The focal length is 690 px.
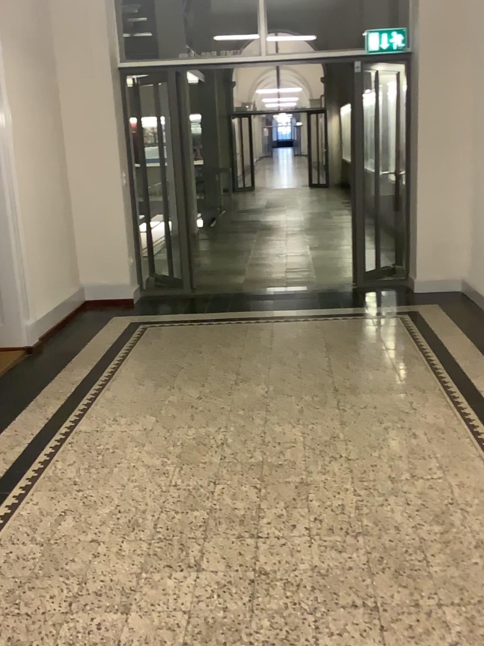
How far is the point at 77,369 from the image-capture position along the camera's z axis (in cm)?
461

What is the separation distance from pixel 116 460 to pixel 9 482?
48 cm

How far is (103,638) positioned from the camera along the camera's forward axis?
2171mm

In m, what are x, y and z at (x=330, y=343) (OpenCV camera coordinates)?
(0.63, 0.14, 4.88)

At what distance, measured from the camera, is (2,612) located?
7.59 feet

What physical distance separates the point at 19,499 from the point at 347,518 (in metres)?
1.38

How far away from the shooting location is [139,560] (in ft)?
8.33

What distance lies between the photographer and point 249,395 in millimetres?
4034

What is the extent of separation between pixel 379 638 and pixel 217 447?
4.74 ft

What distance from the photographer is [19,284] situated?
4942 millimetres

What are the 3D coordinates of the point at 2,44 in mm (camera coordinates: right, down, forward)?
(-1705, -1986, 4838)

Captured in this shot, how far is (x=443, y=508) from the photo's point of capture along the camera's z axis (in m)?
2.74

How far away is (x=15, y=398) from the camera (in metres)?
4.18

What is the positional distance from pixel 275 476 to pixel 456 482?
30.6 inches

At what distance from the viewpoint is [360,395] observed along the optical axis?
3931mm

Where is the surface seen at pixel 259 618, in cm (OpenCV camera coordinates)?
(6, 92, 221)

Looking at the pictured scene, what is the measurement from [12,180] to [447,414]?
3331 millimetres
